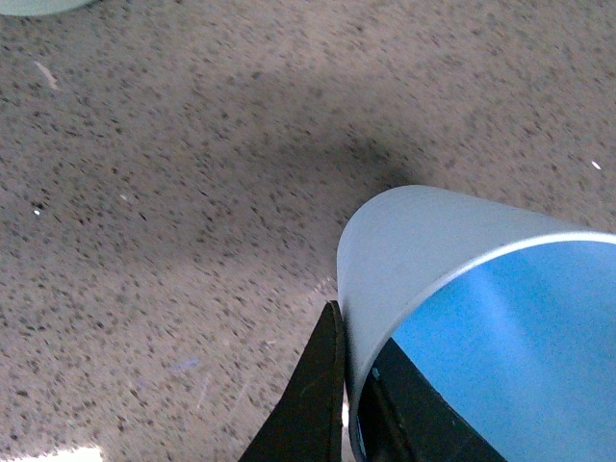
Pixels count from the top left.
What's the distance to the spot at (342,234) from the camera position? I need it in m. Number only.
0.166
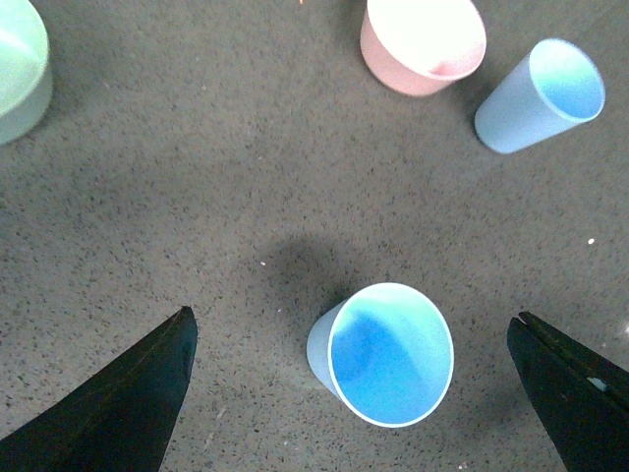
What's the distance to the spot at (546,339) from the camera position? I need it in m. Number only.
0.086
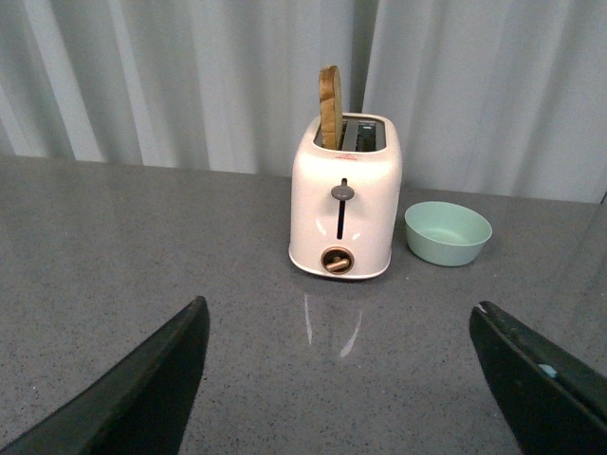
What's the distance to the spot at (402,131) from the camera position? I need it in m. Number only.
0.698
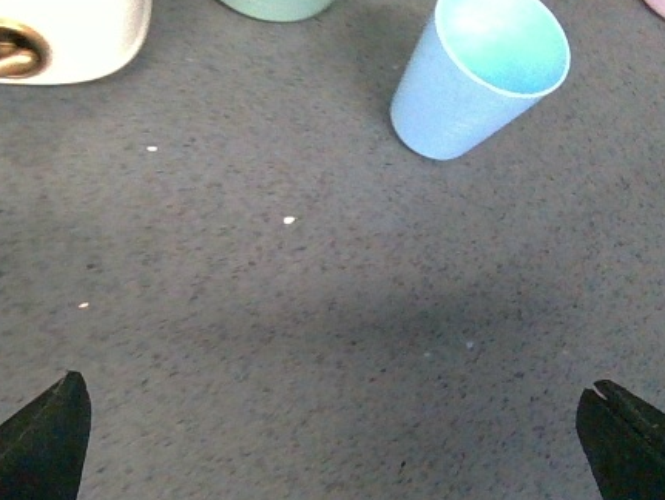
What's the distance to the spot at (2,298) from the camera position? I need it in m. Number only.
0.271
